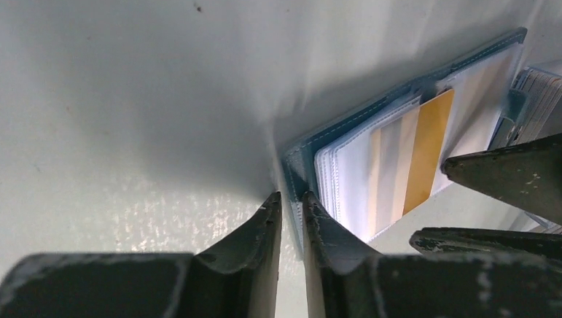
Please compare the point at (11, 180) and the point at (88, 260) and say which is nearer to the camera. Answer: The point at (88, 260)
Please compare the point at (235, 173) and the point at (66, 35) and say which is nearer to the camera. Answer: The point at (66, 35)
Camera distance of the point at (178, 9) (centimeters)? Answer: 9.0 cm
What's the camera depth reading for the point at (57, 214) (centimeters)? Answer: 10.6 cm
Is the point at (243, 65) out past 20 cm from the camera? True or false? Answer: False
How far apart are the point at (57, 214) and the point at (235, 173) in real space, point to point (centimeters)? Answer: 6.2 cm
